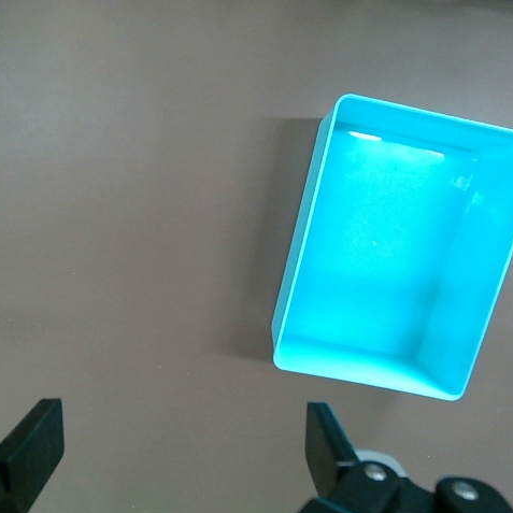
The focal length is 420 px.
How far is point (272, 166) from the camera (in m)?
0.55
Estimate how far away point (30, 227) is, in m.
0.56
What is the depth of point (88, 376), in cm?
60.6
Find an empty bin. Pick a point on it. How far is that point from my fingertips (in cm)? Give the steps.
Where the fingertips would meet: at (188, 411), depth ≈ 16.4 cm
Empty bin: at (299, 259), depth ≈ 48.3 cm
Ahead = object depth - fingertip depth = 48.3 - 16.4 = 31.9 cm
Right of the fingertips ≈ 10.8 cm
Down from the fingertips ≈ -6.0 cm
Straight-line distance = sqrt(ahead^2 + right^2 + down^2) = sqrt(31.9^2 + 10.8^2 + (-6.0)^2) = 34.2 cm
